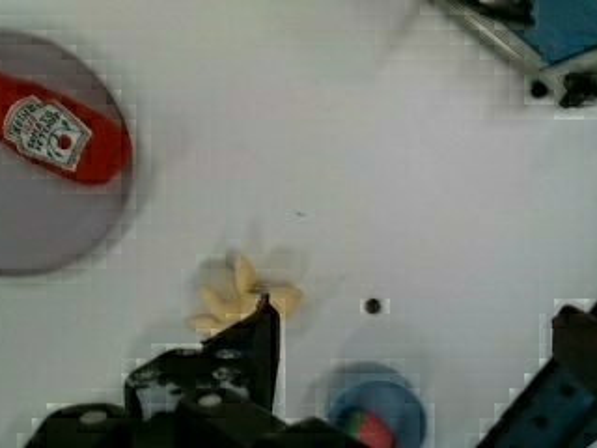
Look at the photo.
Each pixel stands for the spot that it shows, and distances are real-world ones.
How far is pixel (584, 273) away from pixel (217, 254)? Roughly is fine. Reply in plain English.
=> I get 0.32 metres.
Say the depth of pixel (435, 131). Roughly is fine. Reply in plain English.
=> 0.50 metres from the camera.
How far into the scene is pixel (467, 150), counting from the camera? Roughly is fine. Reply in plain English.
=> Its depth is about 0.50 metres.
Depth reading at pixel (200, 154)? Roughly is fine. Reply in plain English.
=> Its depth is about 0.49 metres.
Now find how far pixel (467, 150) is from pixel (107, 55). Roughly is fine. Reply in plain English.
=> 0.32 metres or so.
depth from camera for pixel (181, 38)
Roughly is fine. Reply in plain English.
=> Looks like 0.49 metres.
Estimate the true distance between pixel (200, 154) and pixel (181, 38). Roughly is fine. Reply in plain English.
=> It's about 0.10 metres.
